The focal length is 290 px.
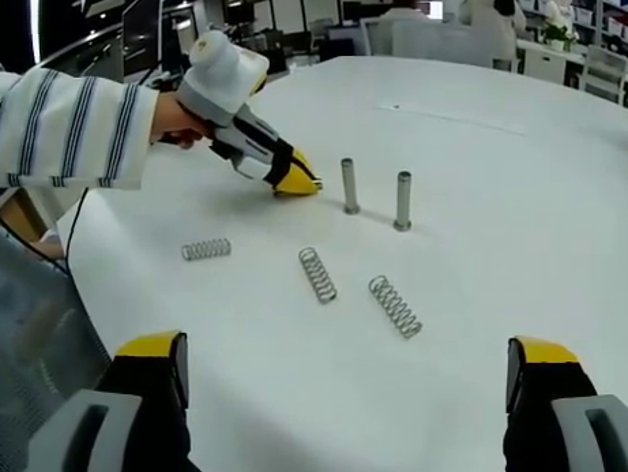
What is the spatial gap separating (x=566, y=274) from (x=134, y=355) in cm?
30.0

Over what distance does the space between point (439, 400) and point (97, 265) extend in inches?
15.74

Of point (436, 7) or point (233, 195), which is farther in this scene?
point (436, 7)

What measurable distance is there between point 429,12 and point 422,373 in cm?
367.7

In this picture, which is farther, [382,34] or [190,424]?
[382,34]

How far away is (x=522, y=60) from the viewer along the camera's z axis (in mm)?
1815

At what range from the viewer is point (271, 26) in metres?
4.45

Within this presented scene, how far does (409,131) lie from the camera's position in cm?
42.1

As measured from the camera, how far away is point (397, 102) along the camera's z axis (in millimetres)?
528

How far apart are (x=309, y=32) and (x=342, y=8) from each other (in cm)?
73.3

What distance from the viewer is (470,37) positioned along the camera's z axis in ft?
2.99

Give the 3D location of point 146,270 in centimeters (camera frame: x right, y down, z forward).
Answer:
(-18.7, 4.1, 28.2)

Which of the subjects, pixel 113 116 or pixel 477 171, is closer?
pixel 113 116

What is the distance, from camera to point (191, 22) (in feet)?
13.76

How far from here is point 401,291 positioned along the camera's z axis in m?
0.22

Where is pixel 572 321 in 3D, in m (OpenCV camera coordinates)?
(0.202, 0.074, 0.153)

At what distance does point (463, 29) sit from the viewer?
90.4 centimetres

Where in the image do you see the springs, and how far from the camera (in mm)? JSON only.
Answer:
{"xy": [316, 276], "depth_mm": 239}
